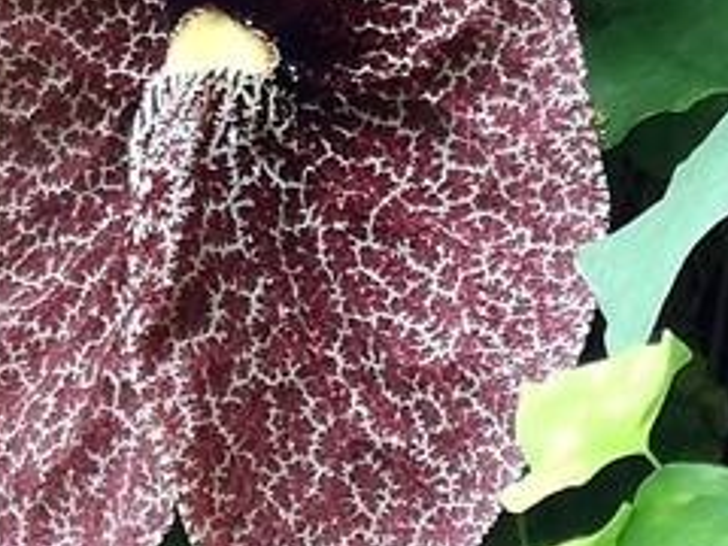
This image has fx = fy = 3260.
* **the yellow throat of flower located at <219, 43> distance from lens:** 69.6 centimeters.
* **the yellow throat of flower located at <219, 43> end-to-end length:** 2.3 centimeters.
